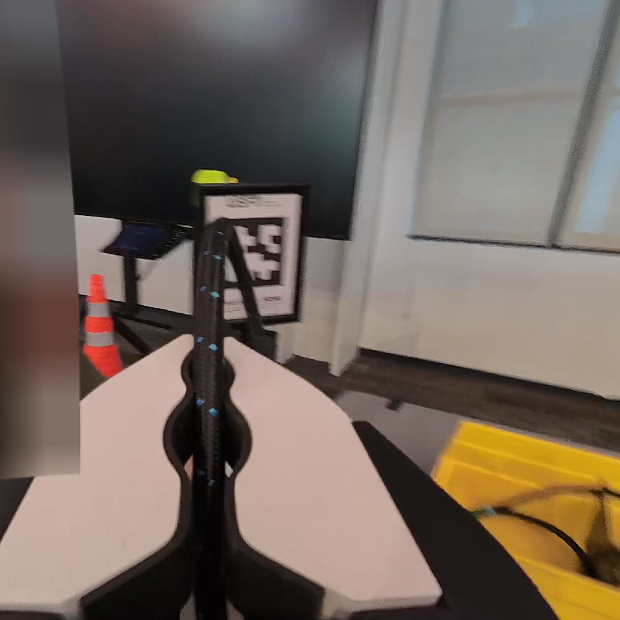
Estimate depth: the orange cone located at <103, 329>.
Measured from the camera, the orange cone located at <103, 329> is 1870 mm away.
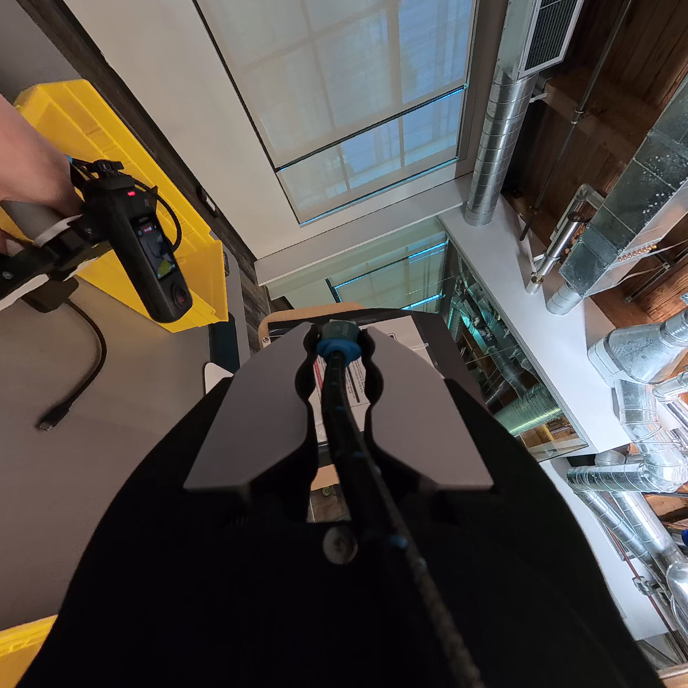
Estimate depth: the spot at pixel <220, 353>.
Measured from the camera, the spot at pixel <220, 353> is 643 mm away.
